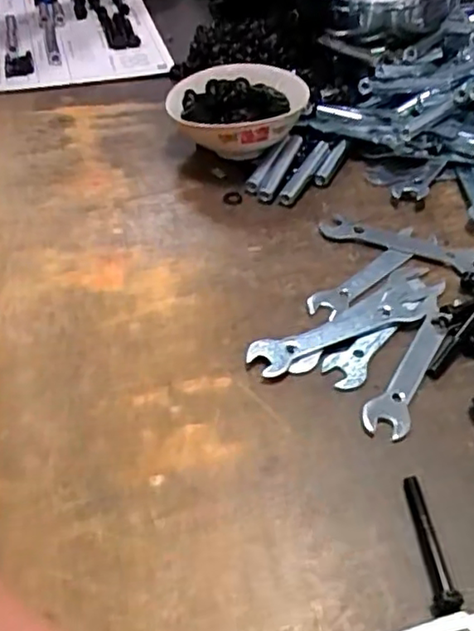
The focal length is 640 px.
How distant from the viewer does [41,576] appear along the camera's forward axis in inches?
15.00

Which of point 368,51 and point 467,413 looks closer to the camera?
point 467,413

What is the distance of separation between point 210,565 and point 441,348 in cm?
24.3

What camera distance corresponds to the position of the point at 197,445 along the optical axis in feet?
1.440

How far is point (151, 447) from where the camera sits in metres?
0.438

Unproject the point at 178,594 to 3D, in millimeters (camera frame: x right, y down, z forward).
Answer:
(-33, 160, 373)

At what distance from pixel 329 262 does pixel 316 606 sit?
0.964 feet

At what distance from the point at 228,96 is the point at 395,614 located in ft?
1.793

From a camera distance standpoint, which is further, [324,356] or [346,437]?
[324,356]

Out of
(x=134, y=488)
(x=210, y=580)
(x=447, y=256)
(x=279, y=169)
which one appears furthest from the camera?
(x=279, y=169)

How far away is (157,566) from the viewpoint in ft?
1.260

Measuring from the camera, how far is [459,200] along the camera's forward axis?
646 mm

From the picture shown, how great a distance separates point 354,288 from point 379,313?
0.038 meters

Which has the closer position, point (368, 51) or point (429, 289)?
point (429, 289)

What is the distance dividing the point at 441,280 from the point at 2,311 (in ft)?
1.212

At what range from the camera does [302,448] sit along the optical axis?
435 millimetres

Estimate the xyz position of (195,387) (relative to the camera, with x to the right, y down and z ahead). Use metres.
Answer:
(-0.030, 0.053, 0.472)

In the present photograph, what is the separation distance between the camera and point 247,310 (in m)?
0.520

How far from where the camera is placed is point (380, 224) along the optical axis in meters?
0.607

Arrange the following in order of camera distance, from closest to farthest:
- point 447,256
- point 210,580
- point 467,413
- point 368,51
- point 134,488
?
1. point 210,580
2. point 134,488
3. point 467,413
4. point 447,256
5. point 368,51

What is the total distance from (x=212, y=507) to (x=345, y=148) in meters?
0.427

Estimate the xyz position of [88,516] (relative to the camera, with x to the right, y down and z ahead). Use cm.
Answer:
(-9.2, 12.5, 40.5)

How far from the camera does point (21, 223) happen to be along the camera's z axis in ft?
1.925
